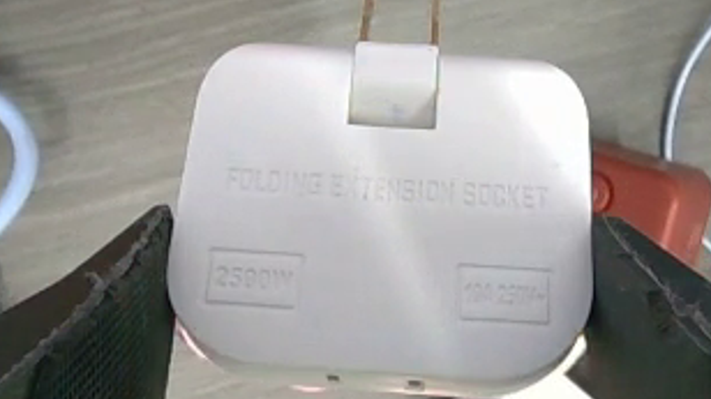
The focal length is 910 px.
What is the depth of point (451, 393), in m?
0.13
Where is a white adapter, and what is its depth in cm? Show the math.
Position in the image: (386, 220)
Edge pixels: (184, 177), (589, 203)
Apparent span = sqrt((589 - 184)^2 + (203 - 177)^2) = 406 px
Actual span: about 6.1 cm
Distance = focal length * actual span / apparent span = 910 * 6.1 / 406 = 13.7 cm
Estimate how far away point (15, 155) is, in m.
0.28
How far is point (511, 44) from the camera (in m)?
0.34
